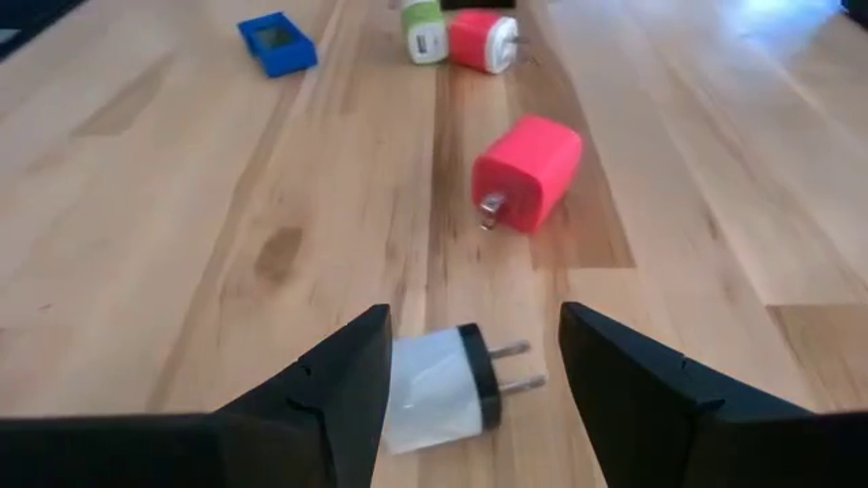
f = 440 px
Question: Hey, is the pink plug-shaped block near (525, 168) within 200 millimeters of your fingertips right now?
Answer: yes

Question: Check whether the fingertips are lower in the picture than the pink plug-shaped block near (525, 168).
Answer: yes

